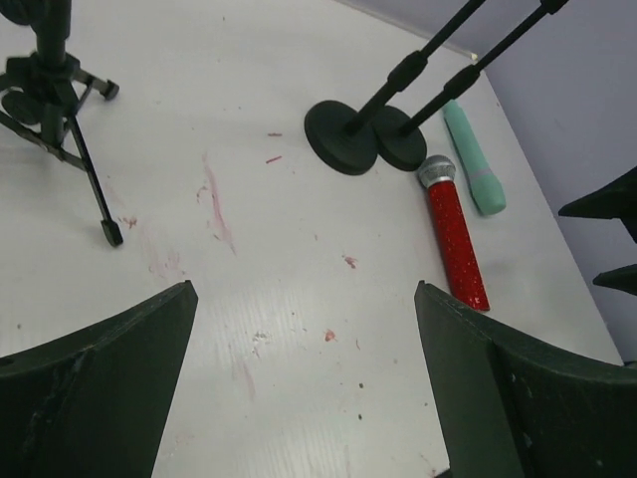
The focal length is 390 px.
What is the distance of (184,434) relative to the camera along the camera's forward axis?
28.7 centimetres

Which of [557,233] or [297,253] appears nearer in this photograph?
[297,253]

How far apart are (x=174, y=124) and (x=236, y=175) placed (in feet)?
0.255

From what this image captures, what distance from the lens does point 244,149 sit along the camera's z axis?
0.424 meters

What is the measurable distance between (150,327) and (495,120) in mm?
870

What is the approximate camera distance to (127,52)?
1.290ft

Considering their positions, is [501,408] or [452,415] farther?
[452,415]

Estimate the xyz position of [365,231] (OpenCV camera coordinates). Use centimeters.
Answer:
(5.4, -1.5, 47.5)

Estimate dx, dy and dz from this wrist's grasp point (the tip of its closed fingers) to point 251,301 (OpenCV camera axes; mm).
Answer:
(-58, 34, 209)

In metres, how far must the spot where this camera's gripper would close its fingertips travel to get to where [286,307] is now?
0.231

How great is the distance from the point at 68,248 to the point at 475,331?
305 millimetres

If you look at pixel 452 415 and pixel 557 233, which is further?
pixel 557 233

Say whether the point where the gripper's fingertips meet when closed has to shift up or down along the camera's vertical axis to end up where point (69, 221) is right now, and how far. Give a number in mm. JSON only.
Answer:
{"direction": "up", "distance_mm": 36}

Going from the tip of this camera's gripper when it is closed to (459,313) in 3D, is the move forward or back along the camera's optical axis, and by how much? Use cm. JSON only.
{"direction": "back", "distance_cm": 4.1}

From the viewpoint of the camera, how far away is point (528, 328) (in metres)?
0.579

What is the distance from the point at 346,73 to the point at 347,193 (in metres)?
0.223

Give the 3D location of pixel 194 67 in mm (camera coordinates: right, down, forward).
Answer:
(-142, -197, 433)

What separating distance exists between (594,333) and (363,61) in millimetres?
619

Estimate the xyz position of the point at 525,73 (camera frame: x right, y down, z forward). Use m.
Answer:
(0.455, -0.380, 0.860)

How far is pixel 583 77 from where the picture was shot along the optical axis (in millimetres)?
769

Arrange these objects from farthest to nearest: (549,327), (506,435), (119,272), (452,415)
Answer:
(549,327) > (119,272) > (452,415) > (506,435)

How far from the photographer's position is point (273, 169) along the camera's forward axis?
435 mm

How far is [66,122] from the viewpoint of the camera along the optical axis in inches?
11.60

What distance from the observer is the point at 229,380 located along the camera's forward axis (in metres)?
0.319

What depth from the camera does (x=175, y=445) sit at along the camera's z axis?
11.06 inches

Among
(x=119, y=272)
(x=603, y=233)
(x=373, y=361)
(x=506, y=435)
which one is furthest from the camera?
(x=603, y=233)
